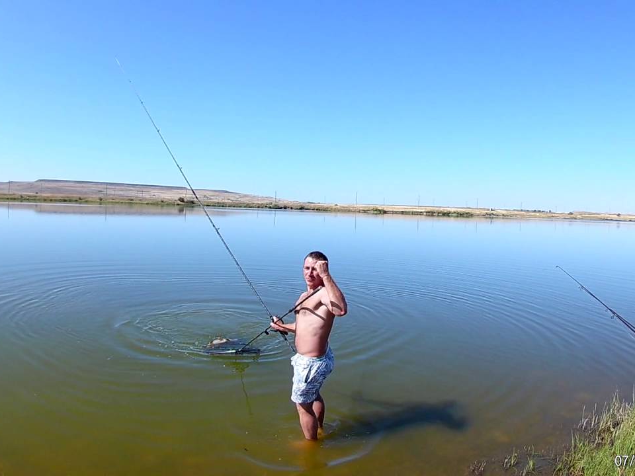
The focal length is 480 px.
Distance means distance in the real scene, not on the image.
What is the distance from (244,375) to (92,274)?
33.5 ft

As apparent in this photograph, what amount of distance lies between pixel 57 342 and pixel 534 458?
8.24 m

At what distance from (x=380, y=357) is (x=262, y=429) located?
3570 millimetres

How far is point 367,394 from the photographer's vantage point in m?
7.54

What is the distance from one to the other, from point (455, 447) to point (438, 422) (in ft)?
2.16

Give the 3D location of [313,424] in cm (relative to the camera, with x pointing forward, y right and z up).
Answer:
(592, -5, -229)

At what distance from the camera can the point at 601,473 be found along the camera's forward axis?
512 centimetres

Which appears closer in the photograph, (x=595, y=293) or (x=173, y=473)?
(x=173, y=473)

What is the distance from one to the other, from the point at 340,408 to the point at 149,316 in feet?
20.3

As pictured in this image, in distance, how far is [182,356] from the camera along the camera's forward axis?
8803 millimetres

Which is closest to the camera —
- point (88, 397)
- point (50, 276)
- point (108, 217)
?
point (88, 397)

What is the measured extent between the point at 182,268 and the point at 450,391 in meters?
12.7

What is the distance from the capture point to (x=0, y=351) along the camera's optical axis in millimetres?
8581

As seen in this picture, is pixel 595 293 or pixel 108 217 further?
pixel 108 217

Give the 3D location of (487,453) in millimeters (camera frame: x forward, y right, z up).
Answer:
(5910, 2132, -2695)

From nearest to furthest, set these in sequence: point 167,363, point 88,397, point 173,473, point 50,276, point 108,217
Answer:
point 173,473, point 88,397, point 167,363, point 50,276, point 108,217

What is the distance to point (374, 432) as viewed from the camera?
6.29m

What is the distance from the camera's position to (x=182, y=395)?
7166 millimetres

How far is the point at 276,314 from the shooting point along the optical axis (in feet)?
41.4

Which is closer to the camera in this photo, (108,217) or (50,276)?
(50,276)

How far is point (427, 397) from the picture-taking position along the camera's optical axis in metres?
7.56

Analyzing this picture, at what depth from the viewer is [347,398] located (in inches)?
289

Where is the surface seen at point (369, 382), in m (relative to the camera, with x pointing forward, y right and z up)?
(8.03, 0.88, -2.43)
